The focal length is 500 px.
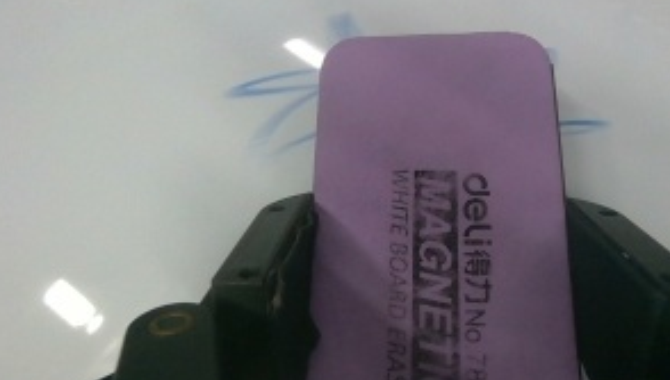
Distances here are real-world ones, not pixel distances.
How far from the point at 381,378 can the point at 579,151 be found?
84 mm

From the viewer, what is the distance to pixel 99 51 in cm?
15.8

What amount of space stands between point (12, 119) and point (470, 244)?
14.0cm

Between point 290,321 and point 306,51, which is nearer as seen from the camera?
point 290,321

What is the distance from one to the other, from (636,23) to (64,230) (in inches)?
6.63

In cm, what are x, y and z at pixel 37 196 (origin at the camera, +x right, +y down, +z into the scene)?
(-8.1, 0.2, 14.5)

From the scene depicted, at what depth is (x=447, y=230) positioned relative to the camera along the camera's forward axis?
84mm

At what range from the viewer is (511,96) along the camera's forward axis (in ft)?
0.29

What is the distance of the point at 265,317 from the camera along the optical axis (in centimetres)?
6.9

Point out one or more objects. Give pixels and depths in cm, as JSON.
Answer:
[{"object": "purple eraser", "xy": [440, 267], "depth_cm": 8.3}]

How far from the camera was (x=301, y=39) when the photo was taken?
0.15 meters

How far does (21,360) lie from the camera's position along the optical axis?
131 mm

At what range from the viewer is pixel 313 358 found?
8.3 cm

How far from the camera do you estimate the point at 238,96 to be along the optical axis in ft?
0.48

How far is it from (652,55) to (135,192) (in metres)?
0.15

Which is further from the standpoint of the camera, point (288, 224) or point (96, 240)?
point (96, 240)

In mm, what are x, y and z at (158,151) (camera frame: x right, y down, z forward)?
(-48, -11, 144)
